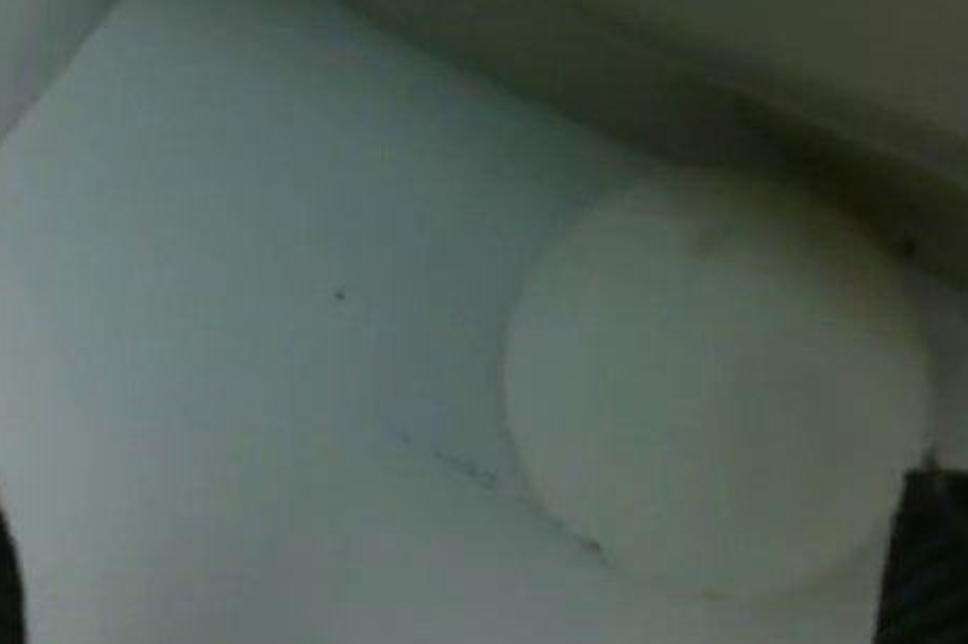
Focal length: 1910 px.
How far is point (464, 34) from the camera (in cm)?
23.3
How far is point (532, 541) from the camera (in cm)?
21.2
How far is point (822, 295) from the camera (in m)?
0.216
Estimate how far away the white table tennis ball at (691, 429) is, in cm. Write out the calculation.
True span ≈ 4.8 cm
Edges: (619, 564), (816, 201)
Span in pixels = √((816 − 619)² + (564 − 201)²) = 413 px
Distance = focal length × true span / span in pixels = 1910 × 4.8 / 413 = 22.2 cm
